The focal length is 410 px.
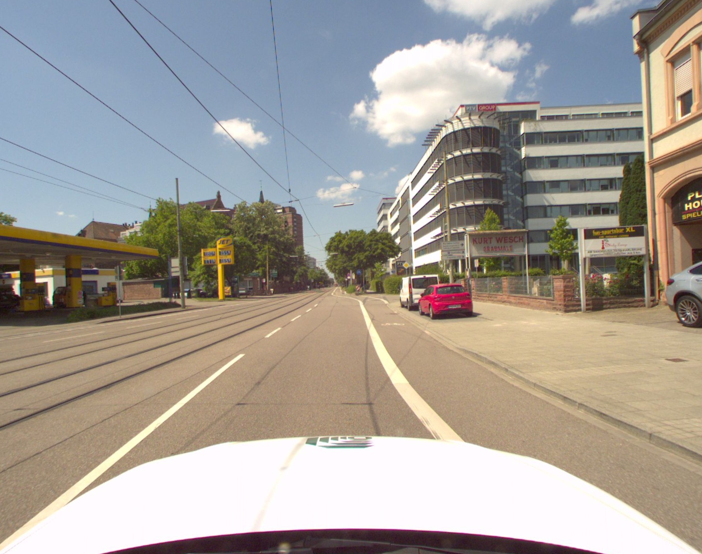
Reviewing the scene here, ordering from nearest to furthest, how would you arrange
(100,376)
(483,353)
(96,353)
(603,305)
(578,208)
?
1. (100,376)
2. (483,353)
3. (96,353)
4. (603,305)
5. (578,208)

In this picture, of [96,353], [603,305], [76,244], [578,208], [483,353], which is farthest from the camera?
[578,208]

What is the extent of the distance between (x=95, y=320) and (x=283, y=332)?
18.8 metres

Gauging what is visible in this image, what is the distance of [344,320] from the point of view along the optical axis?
58.5 feet

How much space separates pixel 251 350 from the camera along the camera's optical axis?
957 centimetres

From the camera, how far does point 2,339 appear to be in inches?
617

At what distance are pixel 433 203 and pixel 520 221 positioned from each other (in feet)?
39.6

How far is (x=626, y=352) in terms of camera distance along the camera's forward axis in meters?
7.43

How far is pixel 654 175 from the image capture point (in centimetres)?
1438

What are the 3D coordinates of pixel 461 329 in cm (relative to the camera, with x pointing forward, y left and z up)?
(1286, -342, -164)

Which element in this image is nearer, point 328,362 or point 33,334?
point 328,362

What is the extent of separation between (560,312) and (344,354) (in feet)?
31.3

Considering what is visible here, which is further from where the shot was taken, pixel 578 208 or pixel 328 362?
pixel 578 208

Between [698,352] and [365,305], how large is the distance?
75.9ft

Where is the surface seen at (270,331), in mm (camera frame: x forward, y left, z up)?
(13825, 2825, -1862)

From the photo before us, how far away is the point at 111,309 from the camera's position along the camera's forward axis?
30.0m

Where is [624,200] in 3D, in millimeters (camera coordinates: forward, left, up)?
(15476, -10040, 2765)

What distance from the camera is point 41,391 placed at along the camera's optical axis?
6.23 meters

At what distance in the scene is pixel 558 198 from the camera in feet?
172

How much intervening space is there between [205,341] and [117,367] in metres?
3.84

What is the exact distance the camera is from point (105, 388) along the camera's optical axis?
6.26m

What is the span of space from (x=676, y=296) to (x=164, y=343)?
13.3m

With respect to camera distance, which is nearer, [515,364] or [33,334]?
[515,364]
